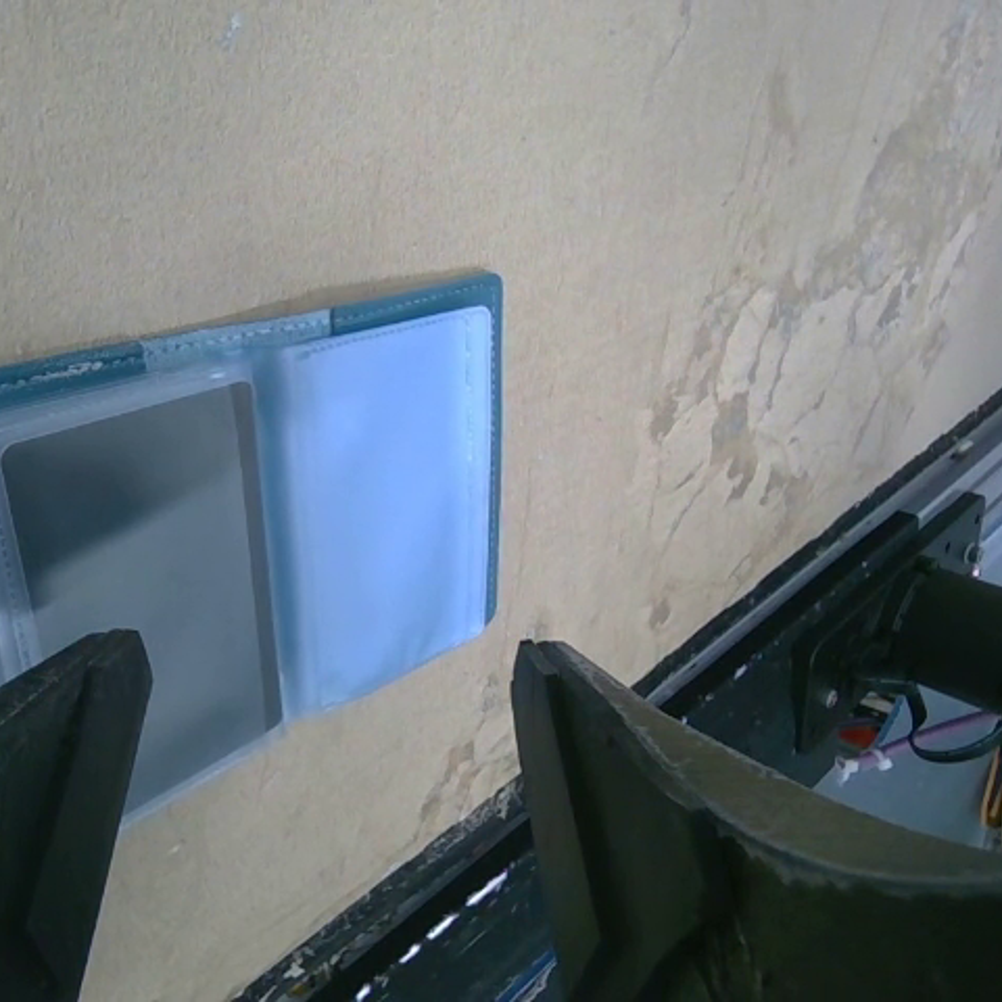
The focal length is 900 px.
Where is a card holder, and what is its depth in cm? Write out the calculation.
Pixel: (216, 489)
Endpoints: (120, 347), (203, 777)
Apparent size = √((203 − 120)² + (777 − 347)²) = 438 px
Real size ≈ 9.7 cm
Distance = focal length × real size / apparent size = 900 × 9.7 / 438 = 19.9 cm
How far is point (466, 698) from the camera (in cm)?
28.2
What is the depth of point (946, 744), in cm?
54.5
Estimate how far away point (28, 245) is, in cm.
16.0
